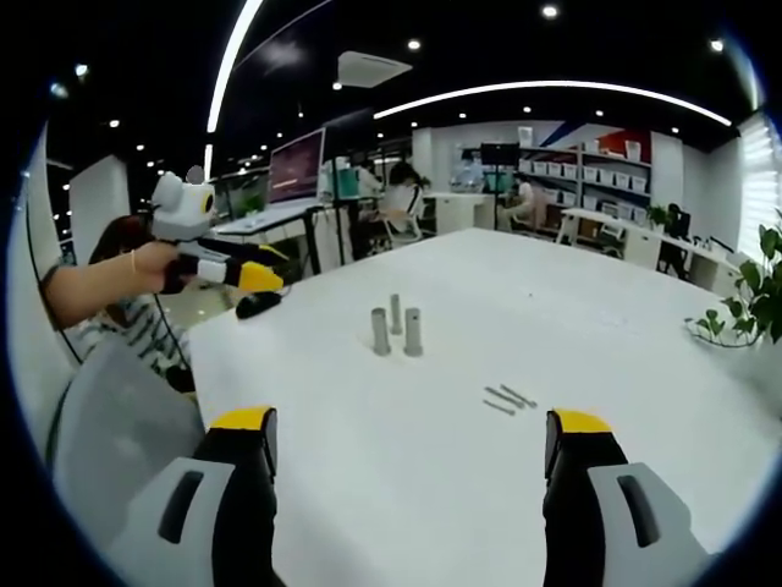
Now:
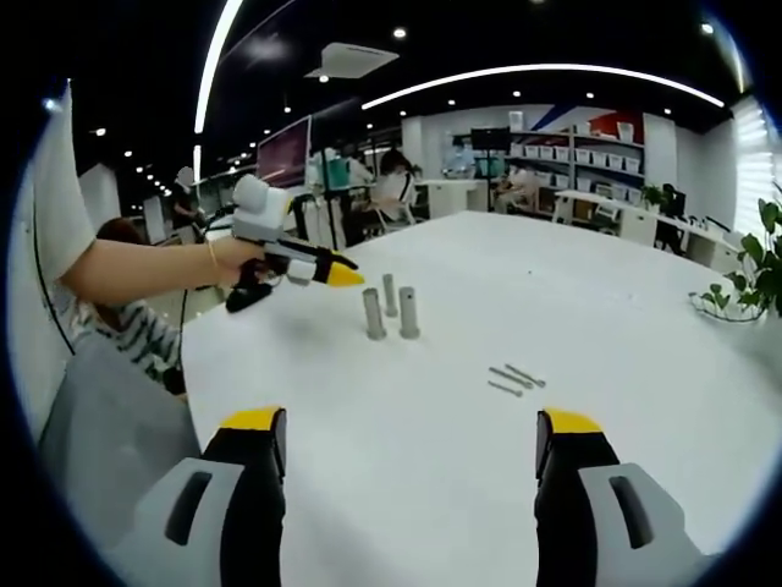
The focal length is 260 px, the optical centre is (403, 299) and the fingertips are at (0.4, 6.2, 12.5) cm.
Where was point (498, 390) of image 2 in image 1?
[493, 410]
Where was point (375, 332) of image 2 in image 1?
[381, 348]
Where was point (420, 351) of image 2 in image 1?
[423, 368]
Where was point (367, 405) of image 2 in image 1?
[369, 416]
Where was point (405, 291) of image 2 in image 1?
[410, 312]
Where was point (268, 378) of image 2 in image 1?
[275, 386]
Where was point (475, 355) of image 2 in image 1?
[475, 372]
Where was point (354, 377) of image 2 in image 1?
[359, 390]
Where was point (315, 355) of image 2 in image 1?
[320, 366]
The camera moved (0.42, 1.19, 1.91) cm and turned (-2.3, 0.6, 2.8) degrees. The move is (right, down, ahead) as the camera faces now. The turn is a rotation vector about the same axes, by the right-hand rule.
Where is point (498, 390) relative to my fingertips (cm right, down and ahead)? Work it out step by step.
In image 1: (493, 410)
Lens distortion: too large to triangulate
Estimated depth ≈ 23.6 cm
Right of the camera ≈ 9.5 cm
Down from the camera ≈ 9.2 cm
Offset = (right, down, depth) − fingertips = (9.5, 9.2, 23.6) − (0.4, 6.2, 12.5) = (9.1, 3.0, 11.1) cm
Would closing now pinch that exact spot? no
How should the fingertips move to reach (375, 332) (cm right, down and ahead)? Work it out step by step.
In image 1: (381, 348)
Lens distortion: small
Without the rotation = (381, 348) rotated by (2.3, -0.6, -2.8) degrees = (381, 338)
Parallax in x = 381 − 375 = 6 px, too small to triangulate
Estimated depth ≈ 33.2 cm
Right of the camera = (x − centre x) × depth / focal length = (375 − 403) × 33.2 / 260 = -3.6 cm
Down from the camera = (y − centre y) × depth / focal length = (332 − 299) × 33.2 / 260 = 4.2 cm
Offset = (right, down, depth) − fingertips = (-3.6, 4.2, 33.2) − (0.4, 6.2, 12.5) = (-4.0, -2.0, 20.7) cm
Would closing now pinch that exact spot? no
